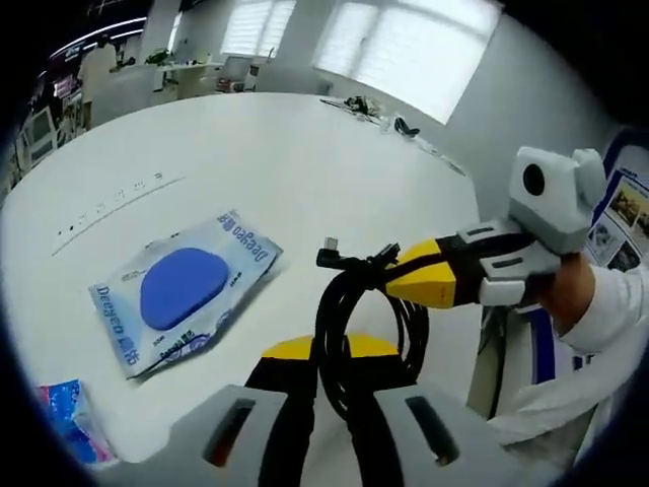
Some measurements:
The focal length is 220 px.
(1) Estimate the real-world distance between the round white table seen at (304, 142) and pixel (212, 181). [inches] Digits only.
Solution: 12.0
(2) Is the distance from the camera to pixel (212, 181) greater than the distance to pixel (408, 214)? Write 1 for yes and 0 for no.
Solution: 0
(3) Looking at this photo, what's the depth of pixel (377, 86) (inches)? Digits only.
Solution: 68.4
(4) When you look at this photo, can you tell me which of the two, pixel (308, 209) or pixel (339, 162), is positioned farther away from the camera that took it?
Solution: pixel (339, 162)
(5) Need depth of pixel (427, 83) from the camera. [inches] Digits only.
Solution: 57.8
